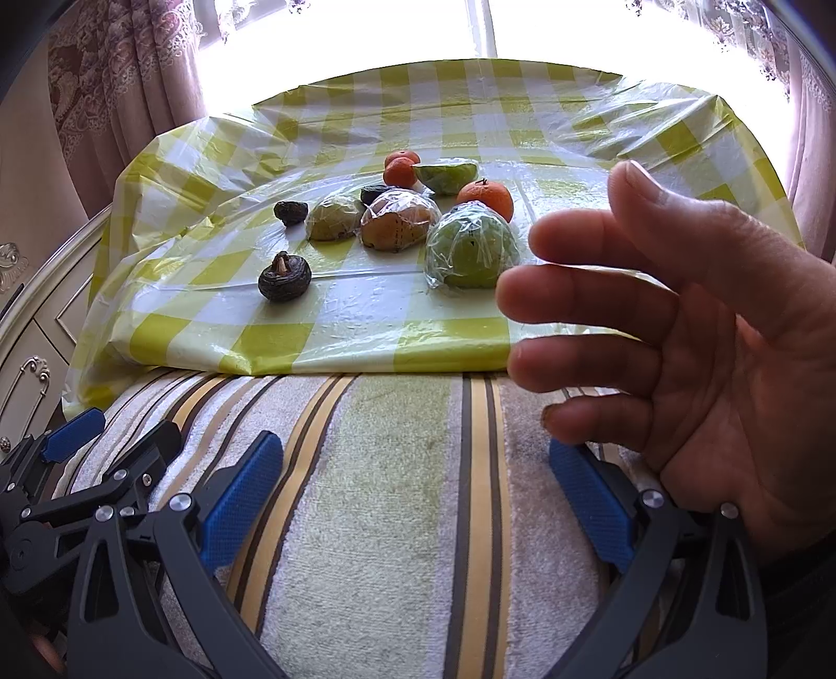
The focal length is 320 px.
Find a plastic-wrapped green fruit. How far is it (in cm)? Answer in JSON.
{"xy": [471, 246], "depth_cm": 17.9}
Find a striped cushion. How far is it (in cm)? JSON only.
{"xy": [416, 540], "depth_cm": 8.7}
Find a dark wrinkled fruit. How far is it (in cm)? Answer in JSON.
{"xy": [286, 279], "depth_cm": 20.3}
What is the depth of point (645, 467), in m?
0.093
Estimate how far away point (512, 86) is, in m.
0.456
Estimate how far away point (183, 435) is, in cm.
12.8
